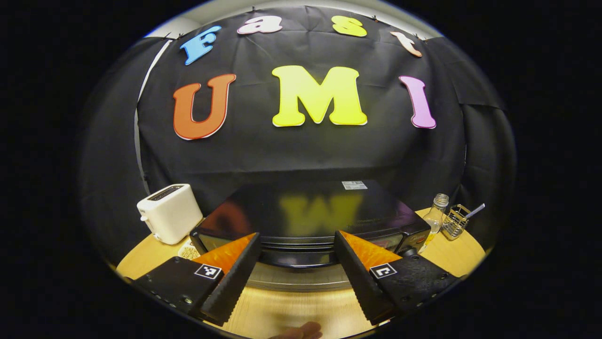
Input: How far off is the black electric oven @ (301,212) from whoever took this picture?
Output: about 192 millimeters
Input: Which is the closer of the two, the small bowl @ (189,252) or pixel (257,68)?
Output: the small bowl @ (189,252)
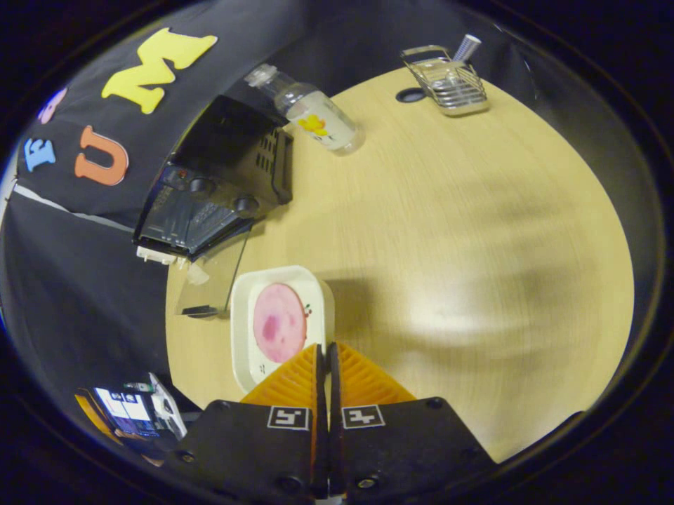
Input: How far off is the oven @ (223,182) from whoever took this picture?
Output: about 247 millimeters
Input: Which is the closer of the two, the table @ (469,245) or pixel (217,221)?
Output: the table @ (469,245)
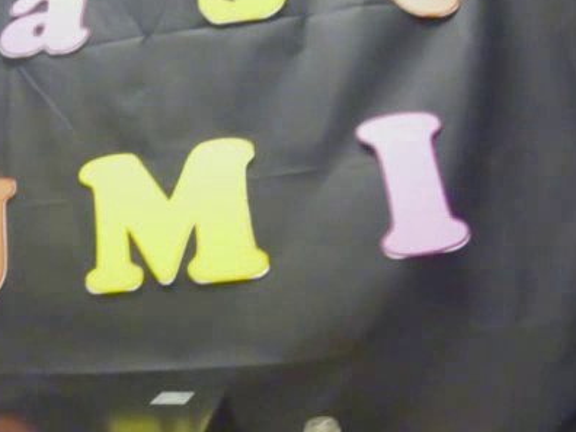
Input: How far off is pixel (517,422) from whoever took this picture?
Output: about 734 millimeters
